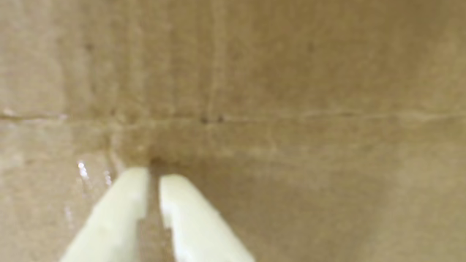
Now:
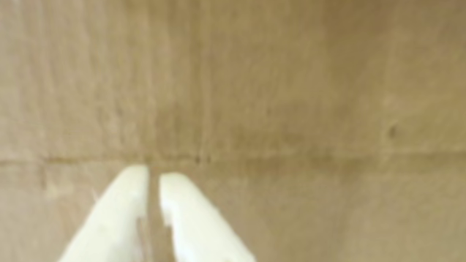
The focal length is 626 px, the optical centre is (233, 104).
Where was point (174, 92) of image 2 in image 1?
[171, 19]
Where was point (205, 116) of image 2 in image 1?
[216, 56]
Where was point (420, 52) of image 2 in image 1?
out of view
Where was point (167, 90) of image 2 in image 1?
[160, 15]
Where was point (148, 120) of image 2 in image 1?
[131, 60]
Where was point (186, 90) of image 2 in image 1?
[190, 16]
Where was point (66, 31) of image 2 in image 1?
out of view
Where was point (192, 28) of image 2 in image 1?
out of view
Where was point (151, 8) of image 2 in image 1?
out of view
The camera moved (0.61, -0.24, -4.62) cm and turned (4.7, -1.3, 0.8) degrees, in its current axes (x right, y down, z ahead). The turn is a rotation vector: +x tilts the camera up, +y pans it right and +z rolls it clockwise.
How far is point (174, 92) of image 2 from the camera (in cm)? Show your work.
Same point in image 1: (171, 19)
Lens distortion: small
With the camera's turn undone = (171, 19) rotated by (-4.7, 1.3, -0.8) degrees = (185, 72)
Shift in y = 72 - 92 = -20 px
Pixels from centre = 72 - 104 = -32 px
Depth = (focal length * move down - pixels from centre * move ahead) / shift = (626 * (-0.24) - (-32) * (-4.62)) / (-20) = (-150.24 - 147.84) / (-20) = -298.08 / (-20) = 14.9 cm
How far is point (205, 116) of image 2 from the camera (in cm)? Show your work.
Same point in image 1: (216, 56)
Lens distortion: small
With the camera's turn undone = (216, 56) rotated by (-4.7, 1.3, -0.8) degrees = (230, 108)
Shift in x = 230 - 205 = 25 px
Pixels from centre = 230 - 233 = -3 px
Depth = (focal length * move right - pixels from centre * move ahead) / shift = (626 * 0.61 - (-3) * (-4.62)) / 25 = (381.86 - 13.86) / 25 = 368 / 25 = 14.7 cm
